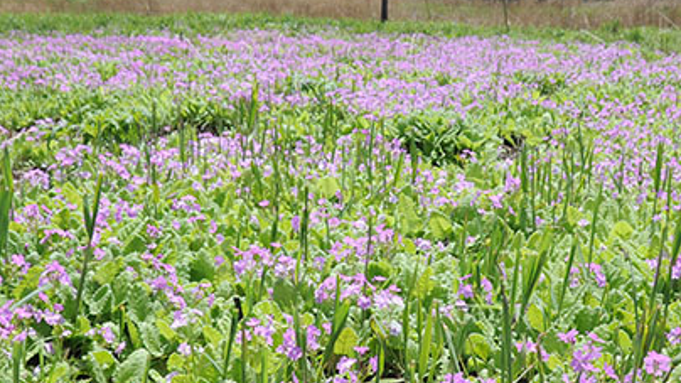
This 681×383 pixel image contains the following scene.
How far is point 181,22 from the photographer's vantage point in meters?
19.3

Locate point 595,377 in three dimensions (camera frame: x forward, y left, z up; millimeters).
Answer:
(2230, -722, -527)

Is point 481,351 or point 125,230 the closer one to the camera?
point 481,351

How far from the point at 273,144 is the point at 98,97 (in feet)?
8.76

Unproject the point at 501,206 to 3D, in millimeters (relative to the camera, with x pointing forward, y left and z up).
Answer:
(4116, -857, -76)

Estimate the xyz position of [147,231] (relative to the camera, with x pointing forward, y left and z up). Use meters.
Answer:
(3.49, 0.92, -0.19)

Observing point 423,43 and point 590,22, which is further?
point 590,22

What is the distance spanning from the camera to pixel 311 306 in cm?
294

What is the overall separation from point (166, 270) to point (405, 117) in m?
3.66

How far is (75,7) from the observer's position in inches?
1058

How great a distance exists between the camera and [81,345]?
9.15ft

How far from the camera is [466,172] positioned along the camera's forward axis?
4.93 m

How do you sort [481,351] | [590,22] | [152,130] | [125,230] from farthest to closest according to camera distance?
[590,22] → [152,130] → [125,230] → [481,351]

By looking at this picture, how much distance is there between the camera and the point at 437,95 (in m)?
8.06

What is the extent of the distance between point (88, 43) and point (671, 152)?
1068 cm

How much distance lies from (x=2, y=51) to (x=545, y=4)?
2576cm

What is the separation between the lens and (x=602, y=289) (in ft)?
10.3

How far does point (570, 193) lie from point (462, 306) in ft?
6.32

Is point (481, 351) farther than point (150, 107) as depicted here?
No

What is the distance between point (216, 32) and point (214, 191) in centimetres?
1380

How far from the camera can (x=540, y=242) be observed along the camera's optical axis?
338 centimetres

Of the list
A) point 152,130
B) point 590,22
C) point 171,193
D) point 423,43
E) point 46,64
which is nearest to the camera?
point 171,193

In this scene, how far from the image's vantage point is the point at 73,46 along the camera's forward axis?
1293 cm
